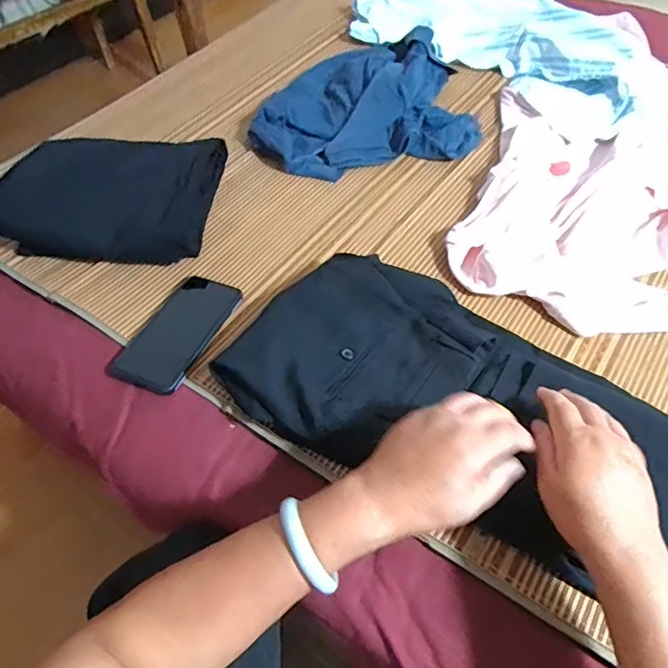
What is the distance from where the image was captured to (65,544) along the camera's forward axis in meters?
0.96

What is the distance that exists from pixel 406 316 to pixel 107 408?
336 millimetres

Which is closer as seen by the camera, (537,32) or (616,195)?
(616,195)

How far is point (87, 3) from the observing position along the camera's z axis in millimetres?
1491

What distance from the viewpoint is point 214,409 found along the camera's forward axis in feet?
1.75

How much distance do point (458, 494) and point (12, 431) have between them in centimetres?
97.9

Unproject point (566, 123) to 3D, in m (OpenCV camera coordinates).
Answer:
(0.363, -0.326, 0.811)

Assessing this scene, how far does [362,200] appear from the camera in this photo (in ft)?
2.39

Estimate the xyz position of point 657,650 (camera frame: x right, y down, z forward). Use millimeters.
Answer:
(197, 193, 304)

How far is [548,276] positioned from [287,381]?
0.34m

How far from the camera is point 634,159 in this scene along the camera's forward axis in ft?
2.46

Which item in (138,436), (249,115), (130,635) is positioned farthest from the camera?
(249,115)

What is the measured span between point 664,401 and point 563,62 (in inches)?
24.81

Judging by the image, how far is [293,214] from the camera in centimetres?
71.6

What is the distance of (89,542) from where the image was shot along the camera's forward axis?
3.181 feet

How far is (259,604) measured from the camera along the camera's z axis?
1.174 ft

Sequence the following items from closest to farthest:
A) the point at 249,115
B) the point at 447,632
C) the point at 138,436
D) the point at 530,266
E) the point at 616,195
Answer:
1. the point at 447,632
2. the point at 138,436
3. the point at 530,266
4. the point at 616,195
5. the point at 249,115

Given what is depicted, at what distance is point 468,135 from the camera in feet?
2.58

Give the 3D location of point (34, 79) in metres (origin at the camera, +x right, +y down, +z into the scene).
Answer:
(-0.927, -0.785, 1.637)

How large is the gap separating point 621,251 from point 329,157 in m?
0.42

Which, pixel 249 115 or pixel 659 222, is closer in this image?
pixel 659 222

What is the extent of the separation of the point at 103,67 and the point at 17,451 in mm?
1286

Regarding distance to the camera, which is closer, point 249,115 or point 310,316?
point 310,316
